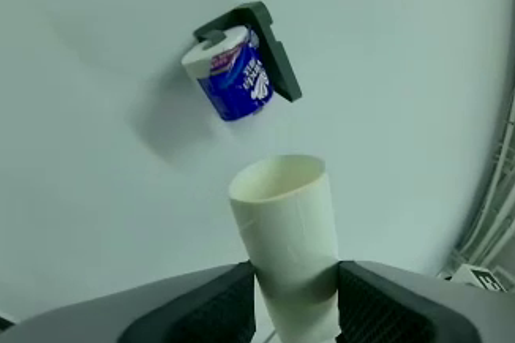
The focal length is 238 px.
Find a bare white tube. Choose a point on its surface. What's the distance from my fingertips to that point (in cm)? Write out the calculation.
Where the fingertips would meet: at (307, 257), depth ≈ 11.0 cm
Bare white tube: at (288, 220), depth ≈ 8.2 cm
Ahead = object depth − fingertip depth = 8.2 − 11.0 = -2.8 cm
Right of the fingertips ≈ -0.9 cm
Down from the fingertips ≈ -2.8 cm
Distance = √(ahead² + right² + down²) = √((-2.8)² + (-0.9)² + (-2.8)²) = 4.1 cm
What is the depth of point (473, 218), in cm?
252.9
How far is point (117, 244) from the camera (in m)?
0.446
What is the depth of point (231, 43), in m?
0.277
